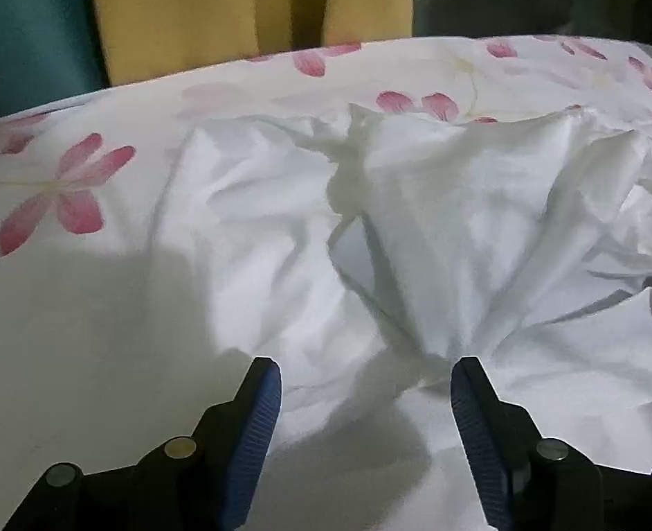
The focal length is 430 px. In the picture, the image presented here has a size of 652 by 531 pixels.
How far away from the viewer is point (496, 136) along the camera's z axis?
18.3 cm

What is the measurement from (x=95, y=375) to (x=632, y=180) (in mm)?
250

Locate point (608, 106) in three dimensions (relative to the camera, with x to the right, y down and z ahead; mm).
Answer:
(256, -146, 308)

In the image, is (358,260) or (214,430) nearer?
(214,430)

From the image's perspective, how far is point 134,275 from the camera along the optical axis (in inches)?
7.21

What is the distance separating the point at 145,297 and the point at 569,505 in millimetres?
170

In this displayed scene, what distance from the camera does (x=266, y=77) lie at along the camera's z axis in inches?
12.20

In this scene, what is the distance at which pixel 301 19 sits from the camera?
0.36 meters

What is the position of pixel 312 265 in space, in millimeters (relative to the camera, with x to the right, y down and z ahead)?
(-6, 0, 182)

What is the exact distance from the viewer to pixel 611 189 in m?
0.16

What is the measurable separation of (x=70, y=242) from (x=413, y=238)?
17.2 centimetres

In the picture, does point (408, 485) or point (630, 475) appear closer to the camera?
point (630, 475)

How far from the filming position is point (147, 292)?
0.17 meters

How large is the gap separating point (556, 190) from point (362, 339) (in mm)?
106

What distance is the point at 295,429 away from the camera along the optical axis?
0.14m

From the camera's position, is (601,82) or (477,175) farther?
(601,82)

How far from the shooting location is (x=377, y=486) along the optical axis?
0.412 ft

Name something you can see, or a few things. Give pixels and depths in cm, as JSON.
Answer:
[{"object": "large white garment", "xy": [460, 245], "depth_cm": 14.5}, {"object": "pink-flowered sheet", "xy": [52, 196], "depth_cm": 21.8}]
